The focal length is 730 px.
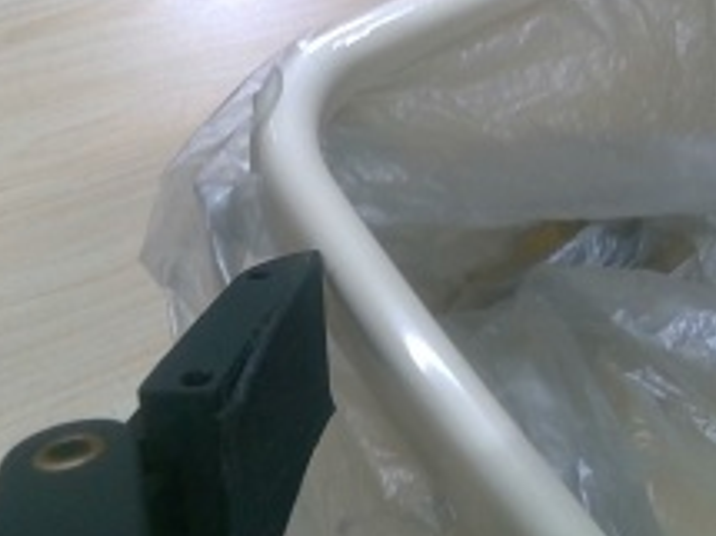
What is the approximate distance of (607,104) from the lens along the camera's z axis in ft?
0.571

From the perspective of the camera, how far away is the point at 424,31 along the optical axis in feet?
0.464

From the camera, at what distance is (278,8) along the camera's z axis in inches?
13.86

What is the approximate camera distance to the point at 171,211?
0.913ft

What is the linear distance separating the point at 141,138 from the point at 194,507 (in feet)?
0.838

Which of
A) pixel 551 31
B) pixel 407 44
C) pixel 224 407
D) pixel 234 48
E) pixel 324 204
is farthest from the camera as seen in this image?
pixel 234 48

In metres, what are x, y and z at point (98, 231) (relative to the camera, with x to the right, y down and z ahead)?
(-0.093, -0.014, 0.281)

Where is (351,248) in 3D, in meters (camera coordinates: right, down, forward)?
(-0.001, -0.003, 0.100)

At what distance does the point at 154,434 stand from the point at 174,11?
310 mm

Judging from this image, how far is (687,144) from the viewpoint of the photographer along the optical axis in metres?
0.179

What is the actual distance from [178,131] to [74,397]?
11.5 cm

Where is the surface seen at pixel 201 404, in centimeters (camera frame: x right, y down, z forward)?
(-1.4, 1.3, 7.0)

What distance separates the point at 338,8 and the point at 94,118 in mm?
126

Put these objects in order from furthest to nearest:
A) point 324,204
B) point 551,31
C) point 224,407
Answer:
1. point 551,31
2. point 324,204
3. point 224,407

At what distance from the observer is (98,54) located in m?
0.325

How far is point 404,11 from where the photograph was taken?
140 mm

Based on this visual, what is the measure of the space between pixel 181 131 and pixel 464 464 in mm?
247

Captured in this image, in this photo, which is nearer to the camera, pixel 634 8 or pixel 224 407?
pixel 224 407

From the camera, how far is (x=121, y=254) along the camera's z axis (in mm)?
276

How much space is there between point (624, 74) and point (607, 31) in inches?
0.47

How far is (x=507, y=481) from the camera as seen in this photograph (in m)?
0.087

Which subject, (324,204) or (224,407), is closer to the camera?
(224,407)

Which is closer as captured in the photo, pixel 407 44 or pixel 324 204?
pixel 324 204
